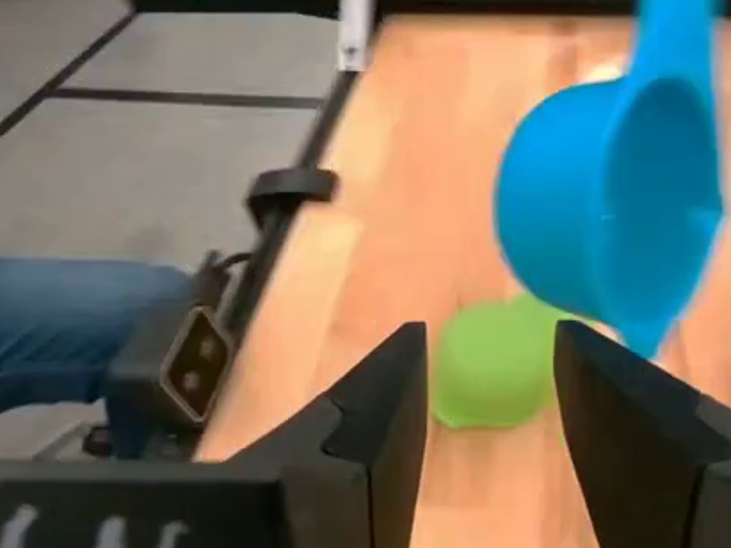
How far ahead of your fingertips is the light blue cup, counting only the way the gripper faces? 0.032 metres
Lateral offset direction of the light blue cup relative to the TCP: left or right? right
